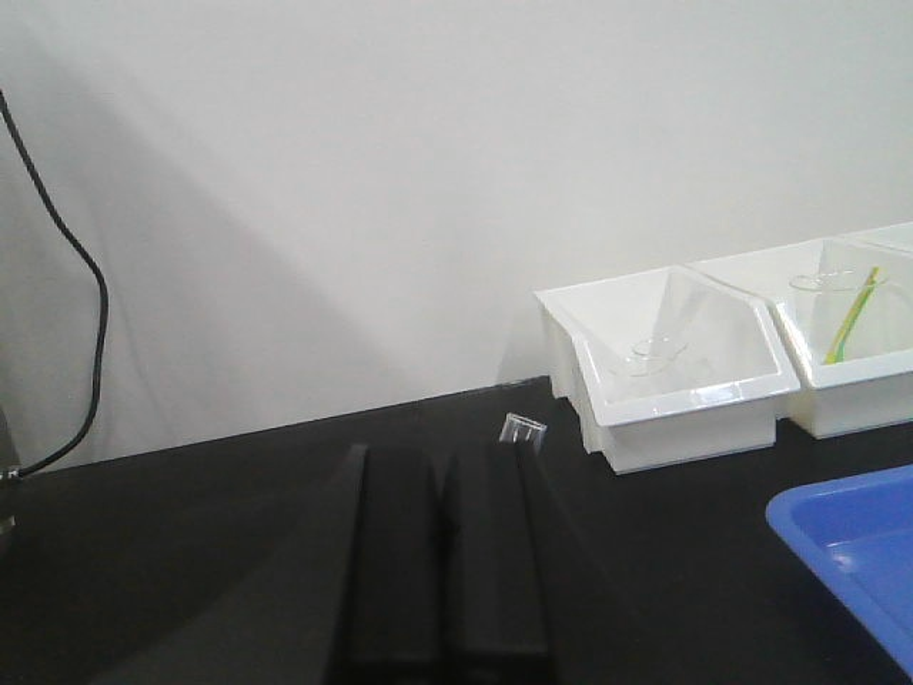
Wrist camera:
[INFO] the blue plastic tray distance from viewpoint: 42.2 cm
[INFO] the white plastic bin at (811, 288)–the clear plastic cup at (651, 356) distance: 17.8 cm
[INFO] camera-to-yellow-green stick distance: 62.1 cm
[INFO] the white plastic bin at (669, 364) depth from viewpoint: 69.2 cm
